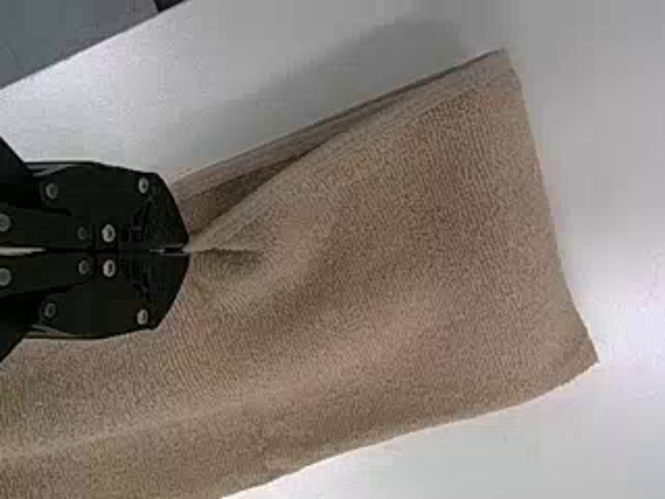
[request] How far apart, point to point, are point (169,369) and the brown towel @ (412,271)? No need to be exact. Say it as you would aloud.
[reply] Five inches
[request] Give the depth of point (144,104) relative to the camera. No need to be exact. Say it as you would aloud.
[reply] Eight inches
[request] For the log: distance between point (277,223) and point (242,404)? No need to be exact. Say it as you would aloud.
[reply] Four inches
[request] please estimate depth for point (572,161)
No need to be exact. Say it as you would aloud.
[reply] Nine inches
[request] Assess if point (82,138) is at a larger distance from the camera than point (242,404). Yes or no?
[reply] No
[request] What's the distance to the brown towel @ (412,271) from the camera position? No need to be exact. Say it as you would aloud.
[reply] Nine inches
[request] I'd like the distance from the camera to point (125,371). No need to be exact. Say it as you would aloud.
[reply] Nine inches
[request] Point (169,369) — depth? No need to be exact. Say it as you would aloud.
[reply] Nine inches
